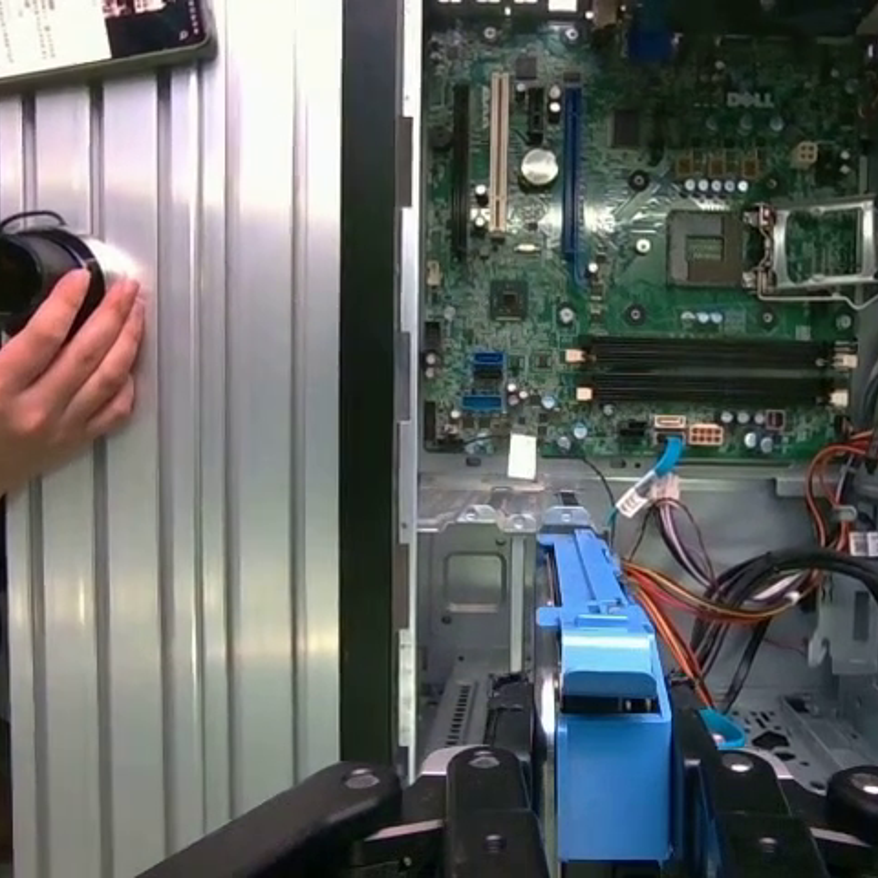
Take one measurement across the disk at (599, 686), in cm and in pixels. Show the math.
Actual size ≈ 2.6 cm
Endpoints: (536, 686), (668, 686)
Size in pixels = 668 - 536 = 132 px
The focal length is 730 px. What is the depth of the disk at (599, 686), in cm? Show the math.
Distance from the camera = focal length × actual size / size in pixels = 730 × 2.6 / 132 = 14.4 cm
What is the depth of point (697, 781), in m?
0.114
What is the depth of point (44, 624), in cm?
43.1
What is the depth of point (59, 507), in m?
0.428
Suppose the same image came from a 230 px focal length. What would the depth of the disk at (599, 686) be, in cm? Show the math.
Distance from the camera = focal length × actual size / size in pixels = 230 × 2.6 / 132 = 4.5 cm
